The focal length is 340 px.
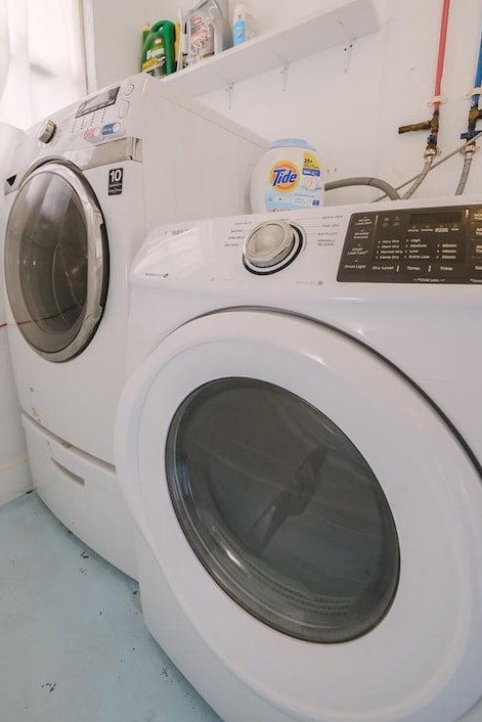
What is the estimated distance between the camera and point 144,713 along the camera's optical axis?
766 mm

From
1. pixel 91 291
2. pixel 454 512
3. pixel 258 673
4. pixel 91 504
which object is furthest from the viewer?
pixel 91 504

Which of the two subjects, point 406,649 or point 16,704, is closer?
point 406,649

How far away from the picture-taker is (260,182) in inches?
39.5

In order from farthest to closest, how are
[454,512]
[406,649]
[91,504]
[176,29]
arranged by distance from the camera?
[176,29], [91,504], [406,649], [454,512]

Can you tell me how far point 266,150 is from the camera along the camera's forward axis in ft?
3.48

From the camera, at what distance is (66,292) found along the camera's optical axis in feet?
2.73

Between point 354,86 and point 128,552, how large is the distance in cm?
164

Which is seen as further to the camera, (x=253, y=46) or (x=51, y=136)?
(x=253, y=46)

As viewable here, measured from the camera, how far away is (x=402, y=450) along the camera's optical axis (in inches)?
14.4

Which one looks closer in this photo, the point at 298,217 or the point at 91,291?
the point at 298,217

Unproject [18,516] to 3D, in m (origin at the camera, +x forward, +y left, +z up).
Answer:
(1.21, 0.76, -0.51)

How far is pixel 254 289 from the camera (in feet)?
1.46

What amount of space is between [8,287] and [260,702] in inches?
44.3

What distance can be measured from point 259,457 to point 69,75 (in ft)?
5.42

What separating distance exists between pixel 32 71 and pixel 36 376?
1.18 meters

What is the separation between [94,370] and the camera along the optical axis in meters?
0.80

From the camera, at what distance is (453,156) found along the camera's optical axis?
1016 millimetres

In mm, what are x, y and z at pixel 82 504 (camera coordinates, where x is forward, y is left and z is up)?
(992, 446, -383)

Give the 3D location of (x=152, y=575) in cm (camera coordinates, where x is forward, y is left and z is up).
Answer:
(74, 18, -42)

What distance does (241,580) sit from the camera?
24.8 inches

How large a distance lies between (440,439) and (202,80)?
1632 mm

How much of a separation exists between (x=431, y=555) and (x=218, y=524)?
1.24ft
